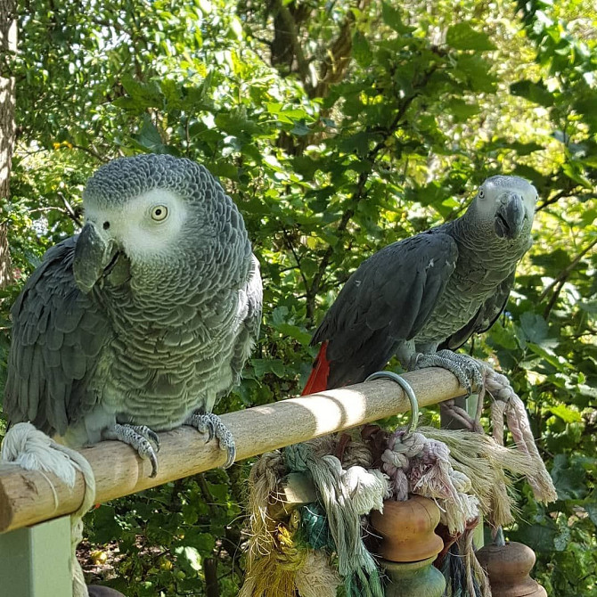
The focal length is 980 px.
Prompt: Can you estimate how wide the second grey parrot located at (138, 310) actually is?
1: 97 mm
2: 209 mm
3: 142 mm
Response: 3

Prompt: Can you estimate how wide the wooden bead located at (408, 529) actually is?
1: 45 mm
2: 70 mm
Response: 1

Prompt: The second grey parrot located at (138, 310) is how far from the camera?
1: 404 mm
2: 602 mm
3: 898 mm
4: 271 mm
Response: 2

